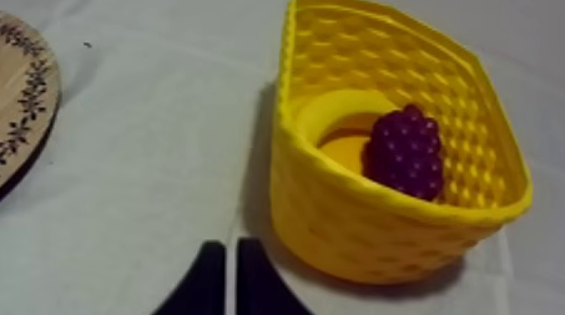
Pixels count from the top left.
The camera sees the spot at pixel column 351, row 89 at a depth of 43.9 cm.
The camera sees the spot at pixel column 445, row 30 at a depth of 62.7 cm.
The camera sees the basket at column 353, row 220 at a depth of 25.8 cm.
